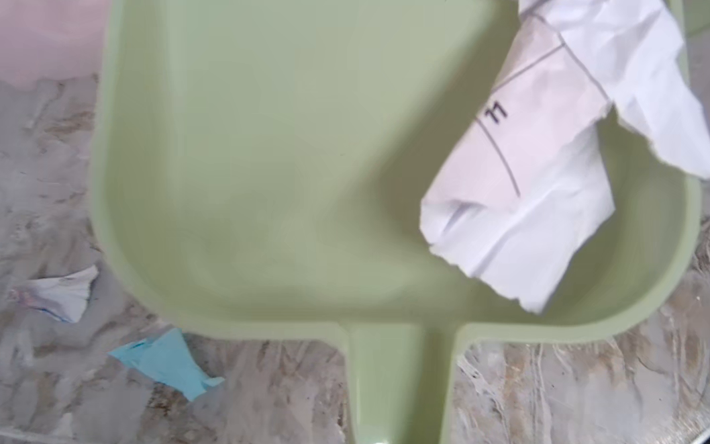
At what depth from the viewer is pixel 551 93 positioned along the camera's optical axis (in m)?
0.108

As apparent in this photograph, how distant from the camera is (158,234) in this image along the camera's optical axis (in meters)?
0.103

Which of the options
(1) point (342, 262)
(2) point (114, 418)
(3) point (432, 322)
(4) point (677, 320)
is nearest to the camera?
(3) point (432, 322)

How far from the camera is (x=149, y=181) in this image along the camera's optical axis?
0.106 m

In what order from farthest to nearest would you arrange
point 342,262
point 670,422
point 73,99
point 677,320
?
point 73,99 > point 677,320 > point 670,422 > point 342,262

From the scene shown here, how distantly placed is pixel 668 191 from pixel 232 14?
11.0 cm

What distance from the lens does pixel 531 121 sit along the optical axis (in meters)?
0.108

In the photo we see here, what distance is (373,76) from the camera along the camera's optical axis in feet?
0.381

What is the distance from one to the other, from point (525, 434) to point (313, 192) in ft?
0.939

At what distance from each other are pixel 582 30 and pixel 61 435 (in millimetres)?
433

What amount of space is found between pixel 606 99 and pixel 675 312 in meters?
0.303

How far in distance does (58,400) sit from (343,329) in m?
0.392

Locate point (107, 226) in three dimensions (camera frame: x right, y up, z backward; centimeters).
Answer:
(-4.5, -0.1, -8.8)

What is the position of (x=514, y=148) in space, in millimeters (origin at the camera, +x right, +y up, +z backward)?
(39, 16, -107)

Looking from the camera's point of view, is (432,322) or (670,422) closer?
(432,322)

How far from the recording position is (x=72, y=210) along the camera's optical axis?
0.433m

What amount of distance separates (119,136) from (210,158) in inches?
0.87

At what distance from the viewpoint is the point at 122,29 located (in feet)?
0.337

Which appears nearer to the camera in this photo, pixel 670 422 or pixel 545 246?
pixel 545 246

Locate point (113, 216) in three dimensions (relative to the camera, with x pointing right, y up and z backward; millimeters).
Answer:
(-45, 1, -91)

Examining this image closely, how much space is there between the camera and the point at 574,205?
10.6 cm

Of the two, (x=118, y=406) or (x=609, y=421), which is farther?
(x=118, y=406)

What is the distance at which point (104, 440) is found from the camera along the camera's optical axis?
1.189ft
